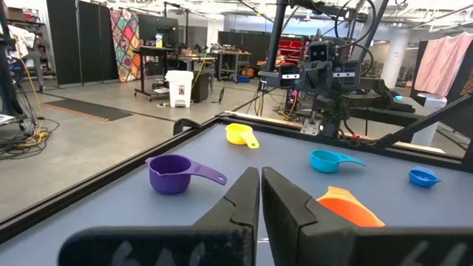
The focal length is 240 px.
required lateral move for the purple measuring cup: left
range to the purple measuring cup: 0.455 m
